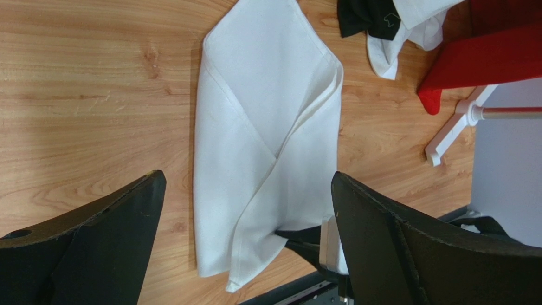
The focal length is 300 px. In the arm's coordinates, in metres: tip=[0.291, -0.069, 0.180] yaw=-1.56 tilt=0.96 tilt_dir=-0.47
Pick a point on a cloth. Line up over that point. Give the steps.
Cloth: pixel (273, 71)
Where the gripper would land: (151, 151)
Offset right in the image: about 0.145 m
Offset up in the image: about 0.090 m
Image right, in the arm's axes = (cos(yaw), sin(yaw)) = (cos(-1.56), sin(-1.56)) = (0.011, -1.000)
Image up, in the arm's axes = (-sin(yaw), cos(yaw)) = (1.000, 0.011)
Move = offset right * image right + offset up * image up = 0.145 * (0.011, -1.000) + 0.090 * (1.000, 0.011) = (0.092, -0.144) m
Target = tip + move = (0.291, -0.069) + (0.092, -0.144) = (0.383, -0.213) m
Distance to move = sqrt(0.092^2 + (-0.144)^2) = 0.171 m
Lined up before moving (within 0.02 m)? 0.171 >= 0.02, so no
